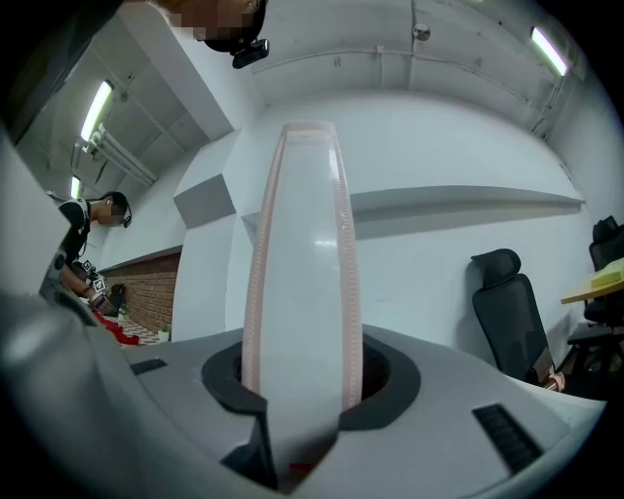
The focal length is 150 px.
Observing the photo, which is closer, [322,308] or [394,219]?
[322,308]

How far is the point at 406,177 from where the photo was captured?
57.7cm

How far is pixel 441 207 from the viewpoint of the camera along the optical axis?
646 millimetres

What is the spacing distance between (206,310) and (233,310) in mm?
128

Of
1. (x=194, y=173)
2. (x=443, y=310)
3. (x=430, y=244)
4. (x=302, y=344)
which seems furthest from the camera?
(x=194, y=173)

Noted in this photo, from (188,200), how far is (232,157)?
0.342 meters

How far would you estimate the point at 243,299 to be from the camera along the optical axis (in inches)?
24.68

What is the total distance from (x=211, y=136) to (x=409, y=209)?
1.418m

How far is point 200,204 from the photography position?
2.207ft

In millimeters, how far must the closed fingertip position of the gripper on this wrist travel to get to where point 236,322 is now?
604

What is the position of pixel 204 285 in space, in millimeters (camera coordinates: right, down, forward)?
(-489, 168, 579)

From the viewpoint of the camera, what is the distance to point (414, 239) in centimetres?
62.6

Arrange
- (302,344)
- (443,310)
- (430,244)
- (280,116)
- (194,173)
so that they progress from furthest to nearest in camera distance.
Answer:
(280,116) > (194,173) > (430,244) > (443,310) > (302,344)

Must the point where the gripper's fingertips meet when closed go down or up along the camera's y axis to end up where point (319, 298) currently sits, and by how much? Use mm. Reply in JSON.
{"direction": "up", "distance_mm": 32}

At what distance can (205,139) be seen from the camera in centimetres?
155.2

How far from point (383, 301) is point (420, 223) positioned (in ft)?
1.435

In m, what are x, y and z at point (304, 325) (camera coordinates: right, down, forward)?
(-0.003, 0.031, 0.055)

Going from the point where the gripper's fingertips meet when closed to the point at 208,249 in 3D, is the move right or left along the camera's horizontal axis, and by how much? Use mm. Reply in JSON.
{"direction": "left", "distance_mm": 504}

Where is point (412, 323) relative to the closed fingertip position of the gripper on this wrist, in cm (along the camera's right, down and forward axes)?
(42.9, 25.8, 39.7)

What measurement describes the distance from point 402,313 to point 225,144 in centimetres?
130.9

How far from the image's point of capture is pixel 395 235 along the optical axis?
0.655m

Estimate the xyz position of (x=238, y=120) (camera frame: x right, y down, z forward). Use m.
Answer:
(-0.551, -0.970, 0.838)

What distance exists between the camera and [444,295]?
1.659ft

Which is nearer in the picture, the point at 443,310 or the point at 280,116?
the point at 443,310

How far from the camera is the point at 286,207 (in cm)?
7.2

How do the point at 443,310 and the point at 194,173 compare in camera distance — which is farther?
the point at 194,173

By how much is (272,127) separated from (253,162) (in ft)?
1.609
